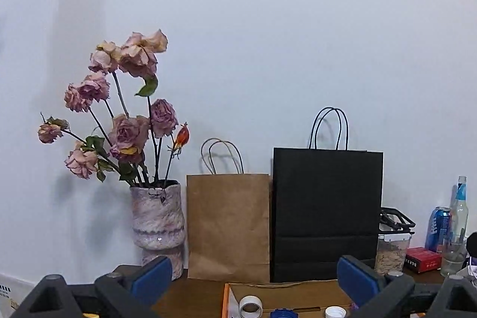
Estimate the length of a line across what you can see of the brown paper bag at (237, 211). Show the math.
Actual span: about 20.6 cm
Edge pixels: (187, 211), (268, 211)
Span in pixels = 268 - 187 = 81 px
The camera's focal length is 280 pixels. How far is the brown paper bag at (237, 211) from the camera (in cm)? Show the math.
Depth = focal length * actual span / span in pixels = 280 * 20.6 / 81 = 71.2 cm
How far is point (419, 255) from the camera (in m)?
0.700
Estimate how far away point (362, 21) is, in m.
0.655
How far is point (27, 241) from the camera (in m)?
0.746
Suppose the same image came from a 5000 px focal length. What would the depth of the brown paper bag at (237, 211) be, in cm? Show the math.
Depth = focal length * actual span / span in pixels = 5000 * 20.6 / 81 = 1271.6 cm
